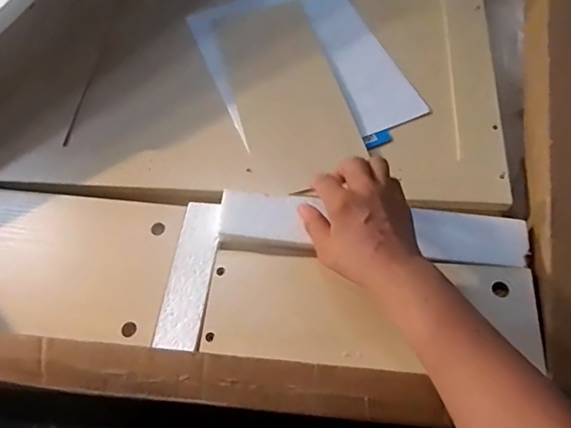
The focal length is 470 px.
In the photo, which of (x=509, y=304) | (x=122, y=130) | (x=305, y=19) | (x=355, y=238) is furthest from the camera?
(x=305, y=19)

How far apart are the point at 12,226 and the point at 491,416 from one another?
1.586 ft

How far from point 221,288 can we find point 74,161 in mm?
243

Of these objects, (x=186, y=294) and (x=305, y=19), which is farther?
(x=305, y=19)

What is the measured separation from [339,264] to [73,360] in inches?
9.40

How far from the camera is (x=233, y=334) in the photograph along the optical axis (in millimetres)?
441

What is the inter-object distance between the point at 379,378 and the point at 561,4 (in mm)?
579

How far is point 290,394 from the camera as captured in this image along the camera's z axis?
1.239 feet

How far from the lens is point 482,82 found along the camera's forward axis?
55.5 centimetres

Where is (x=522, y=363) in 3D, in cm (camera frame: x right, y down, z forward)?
(15.9, 10.0, 31.8)

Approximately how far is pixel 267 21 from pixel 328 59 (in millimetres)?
103

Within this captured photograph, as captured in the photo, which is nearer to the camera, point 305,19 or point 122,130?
point 122,130

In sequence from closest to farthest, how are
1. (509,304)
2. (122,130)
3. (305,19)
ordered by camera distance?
(509,304) < (122,130) < (305,19)

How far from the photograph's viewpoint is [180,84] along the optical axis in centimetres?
58.2

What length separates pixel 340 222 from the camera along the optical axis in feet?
1.267

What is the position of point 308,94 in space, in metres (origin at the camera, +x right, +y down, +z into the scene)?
(0.028, -0.144, 0.569)

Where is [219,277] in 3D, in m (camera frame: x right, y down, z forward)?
(-0.065, 0.062, 0.463)

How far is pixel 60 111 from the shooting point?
57.9 centimetres

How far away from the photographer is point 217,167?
20.61 inches

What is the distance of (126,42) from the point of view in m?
0.621

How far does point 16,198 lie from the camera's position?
1.704ft

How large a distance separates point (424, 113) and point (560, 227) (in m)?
0.234

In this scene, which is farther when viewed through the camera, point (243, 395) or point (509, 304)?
point (509, 304)
